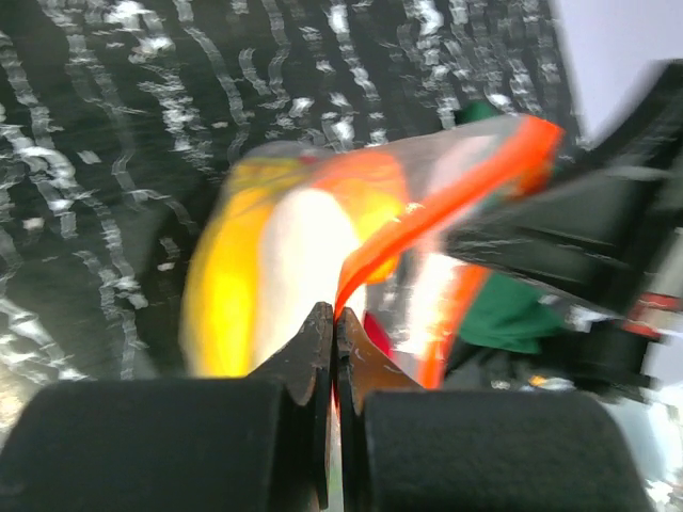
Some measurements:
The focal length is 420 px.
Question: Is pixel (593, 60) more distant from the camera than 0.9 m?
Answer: No.

